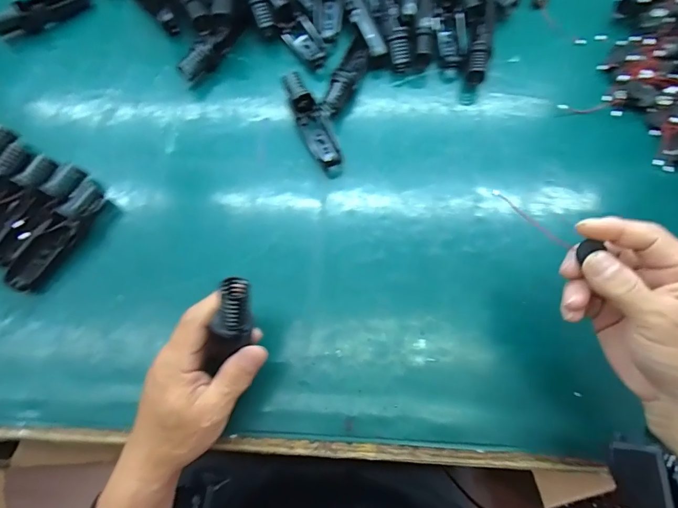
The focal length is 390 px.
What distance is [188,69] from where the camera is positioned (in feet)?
1.471

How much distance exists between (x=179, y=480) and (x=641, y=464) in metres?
0.349

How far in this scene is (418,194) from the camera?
1.356 feet

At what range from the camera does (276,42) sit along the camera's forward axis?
487 millimetres

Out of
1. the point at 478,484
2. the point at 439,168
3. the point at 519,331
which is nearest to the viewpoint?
the point at 519,331

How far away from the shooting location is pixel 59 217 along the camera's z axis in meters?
0.387

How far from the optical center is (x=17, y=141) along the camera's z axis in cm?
42.4

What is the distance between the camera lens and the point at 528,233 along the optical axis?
407 millimetres

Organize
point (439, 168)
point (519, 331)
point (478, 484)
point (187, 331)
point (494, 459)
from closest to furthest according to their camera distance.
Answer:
point (187, 331)
point (494, 459)
point (519, 331)
point (439, 168)
point (478, 484)

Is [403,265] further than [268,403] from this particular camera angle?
Yes

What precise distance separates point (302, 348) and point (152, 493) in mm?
157

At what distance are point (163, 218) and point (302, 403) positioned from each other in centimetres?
23.9

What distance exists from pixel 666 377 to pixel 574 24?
0.434m

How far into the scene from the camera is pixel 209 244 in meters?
0.403

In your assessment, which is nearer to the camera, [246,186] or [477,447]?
[477,447]

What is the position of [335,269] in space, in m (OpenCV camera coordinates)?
(-0.004, 0.016, 0.393)

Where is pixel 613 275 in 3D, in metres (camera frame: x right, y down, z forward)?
(0.186, 0.014, 0.262)

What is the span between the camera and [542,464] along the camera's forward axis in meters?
0.332

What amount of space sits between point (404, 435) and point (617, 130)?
1.296ft

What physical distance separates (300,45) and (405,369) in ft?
1.325

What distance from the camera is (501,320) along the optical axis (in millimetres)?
379

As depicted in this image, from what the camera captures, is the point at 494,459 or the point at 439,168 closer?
the point at 494,459

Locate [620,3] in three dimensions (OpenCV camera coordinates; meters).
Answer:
(0.342, -0.304, 0.470)
